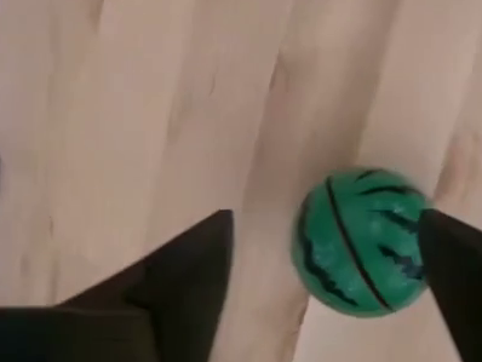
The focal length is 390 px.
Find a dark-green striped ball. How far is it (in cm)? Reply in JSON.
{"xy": [361, 239], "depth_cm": 14.1}
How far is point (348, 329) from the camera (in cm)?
20.1
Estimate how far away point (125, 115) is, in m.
0.194
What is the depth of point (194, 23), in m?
0.189
